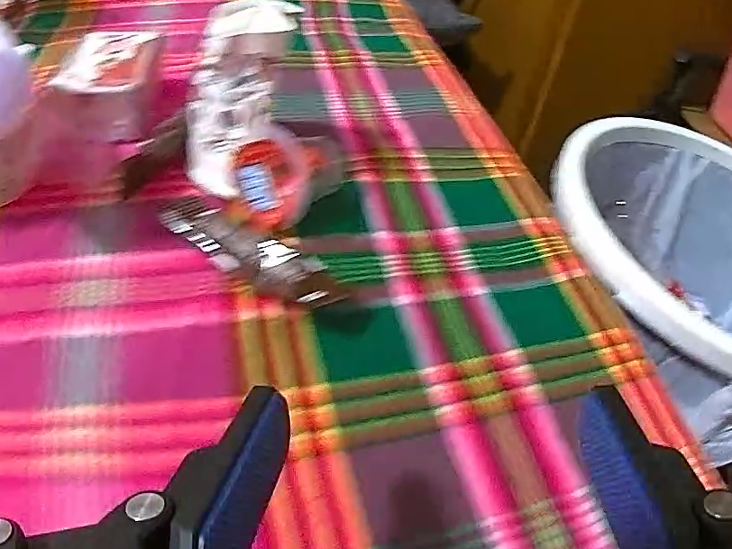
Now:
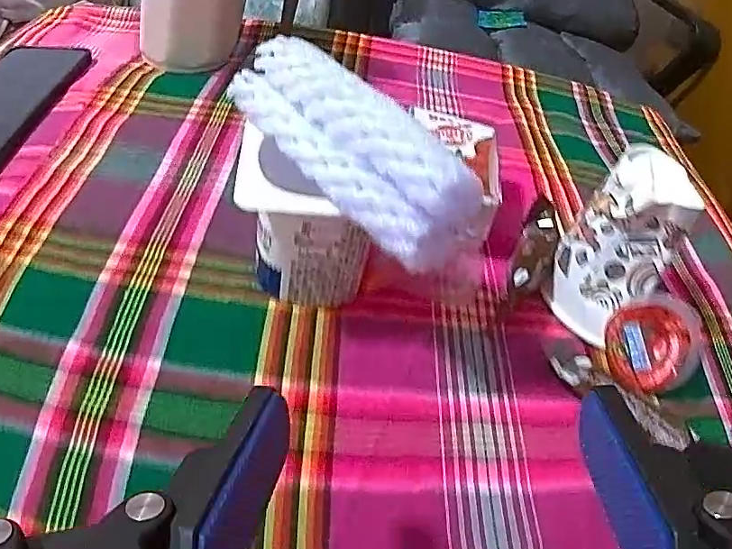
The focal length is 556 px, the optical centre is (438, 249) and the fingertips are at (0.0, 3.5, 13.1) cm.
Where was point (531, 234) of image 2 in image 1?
[176, 113]
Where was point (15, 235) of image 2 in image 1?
out of view
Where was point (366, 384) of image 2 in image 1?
[10, 262]
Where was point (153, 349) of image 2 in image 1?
out of view
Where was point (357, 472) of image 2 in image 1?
out of view
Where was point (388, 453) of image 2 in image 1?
[9, 312]
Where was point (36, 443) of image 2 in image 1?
out of view
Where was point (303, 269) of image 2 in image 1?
out of view
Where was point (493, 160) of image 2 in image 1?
[145, 59]
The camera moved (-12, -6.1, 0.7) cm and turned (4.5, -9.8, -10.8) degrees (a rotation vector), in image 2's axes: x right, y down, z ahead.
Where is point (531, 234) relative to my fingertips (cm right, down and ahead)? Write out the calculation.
In image 1: (176, 113)
Lens distortion: too large to triangulate
Depth ≈ 27.4 cm
Right of the camera = (x − centre x) × depth ÷ focal length = (531 − 438) × 27.4 ÷ 556 = 4.6 cm
Down from the camera = (y − centre y) × depth ÷ focal length = (234 − 249) × 27.4 ÷ 556 = -0.7 cm
Offset = (right, down, depth) − fingertips = (4.6, -0.7, 27.4) − (0.0, 3.5, 13.1) = (4.6, -4.2, 14.3) cm
Between the fingers? no
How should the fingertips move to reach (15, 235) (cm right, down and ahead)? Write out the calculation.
In image 1: out of view, so can't triangulate
Depth ≈ 20.1 cm
Right of the camera ≈ -19.5 cm
Down from the camera ≈ -0.6 cm
Offset = (right, down, depth) − fingertips = (-19.5, -0.6, 20.1) − (0.0, 3.5, 13.1) = (-19.5, -4.1, 7.0) cm
Between the fingers? no
